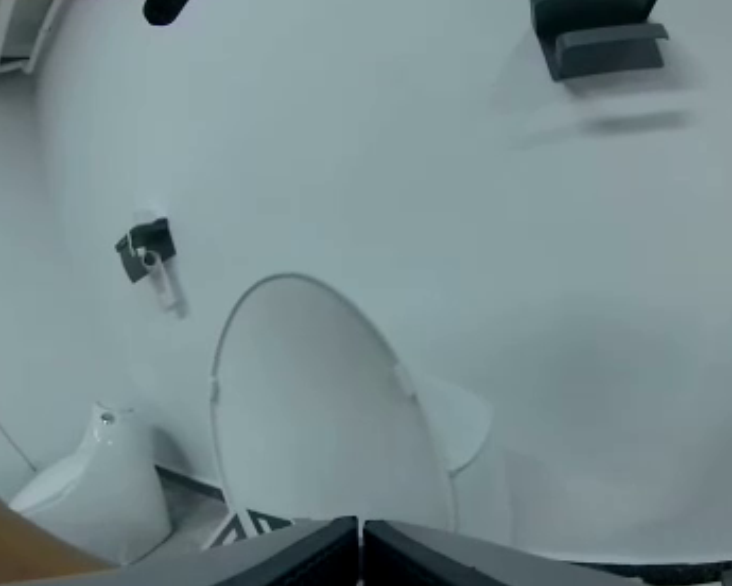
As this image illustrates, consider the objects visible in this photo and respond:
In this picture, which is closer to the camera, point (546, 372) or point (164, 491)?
point (546, 372)

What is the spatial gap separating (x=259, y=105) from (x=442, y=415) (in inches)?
26.69

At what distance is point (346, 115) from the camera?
1.813 ft

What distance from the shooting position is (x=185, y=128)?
74.3 cm

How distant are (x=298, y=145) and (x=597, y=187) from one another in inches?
20.15

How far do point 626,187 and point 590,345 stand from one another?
238 mm

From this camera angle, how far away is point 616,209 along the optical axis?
1.287 feet

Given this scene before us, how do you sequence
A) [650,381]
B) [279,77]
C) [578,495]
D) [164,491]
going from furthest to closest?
1. [164,491]
2. [279,77]
3. [578,495]
4. [650,381]

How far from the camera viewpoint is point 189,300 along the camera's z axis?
882 millimetres

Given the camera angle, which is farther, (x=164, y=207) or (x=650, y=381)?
(x=164, y=207)

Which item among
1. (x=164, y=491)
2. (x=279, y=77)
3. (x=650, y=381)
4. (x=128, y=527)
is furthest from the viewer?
(x=164, y=491)

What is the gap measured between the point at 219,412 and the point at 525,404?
50.6 cm

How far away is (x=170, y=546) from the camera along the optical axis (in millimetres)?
897

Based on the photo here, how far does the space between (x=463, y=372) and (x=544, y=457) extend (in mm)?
229

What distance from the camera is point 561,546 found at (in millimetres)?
496

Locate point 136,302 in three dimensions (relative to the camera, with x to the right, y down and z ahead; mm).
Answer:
(-847, 2, 1047)

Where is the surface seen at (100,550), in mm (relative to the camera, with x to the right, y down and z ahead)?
(-998, 883, 715)

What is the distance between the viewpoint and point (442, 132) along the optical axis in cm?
48.8

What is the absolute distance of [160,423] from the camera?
4.028 ft

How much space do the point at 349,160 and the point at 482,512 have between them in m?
0.57

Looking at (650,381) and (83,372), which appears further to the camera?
(83,372)

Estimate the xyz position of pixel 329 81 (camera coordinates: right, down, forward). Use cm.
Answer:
(-6.3, -38.6, 55.2)

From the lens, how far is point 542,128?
16.55 inches
